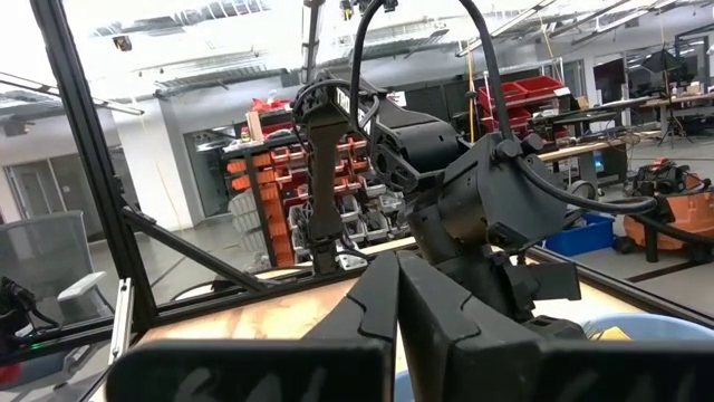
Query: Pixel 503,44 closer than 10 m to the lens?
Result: Yes
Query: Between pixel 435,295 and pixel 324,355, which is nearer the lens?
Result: Pixel 324,355
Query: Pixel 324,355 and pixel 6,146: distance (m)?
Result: Approximately 5.73 m
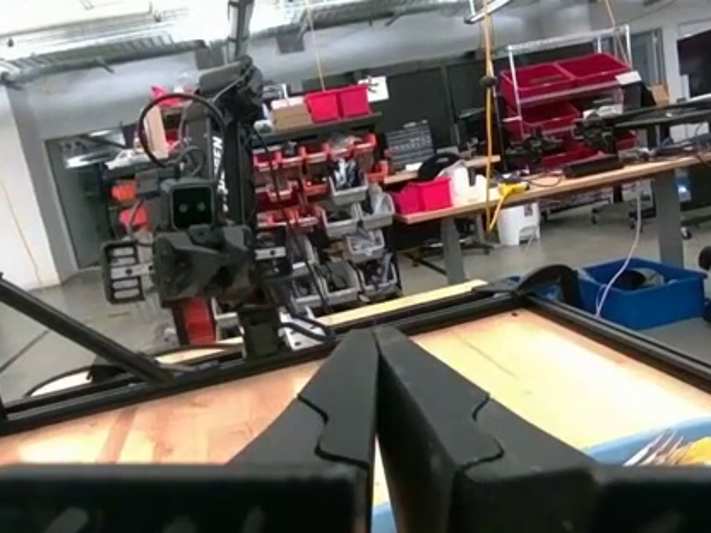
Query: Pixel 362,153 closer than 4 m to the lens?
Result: Yes
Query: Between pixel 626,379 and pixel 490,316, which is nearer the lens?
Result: Pixel 626,379
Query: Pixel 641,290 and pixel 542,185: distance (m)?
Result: Approximately 0.64 m
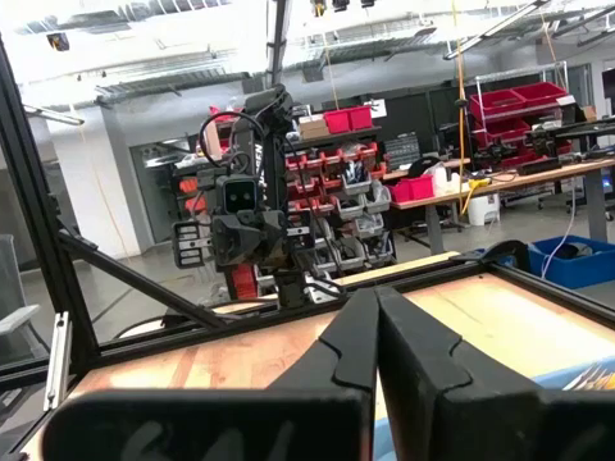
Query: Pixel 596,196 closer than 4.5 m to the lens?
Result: Yes
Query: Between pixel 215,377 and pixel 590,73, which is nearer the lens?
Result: Pixel 215,377
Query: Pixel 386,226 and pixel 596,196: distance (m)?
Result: Approximately 1.51 m
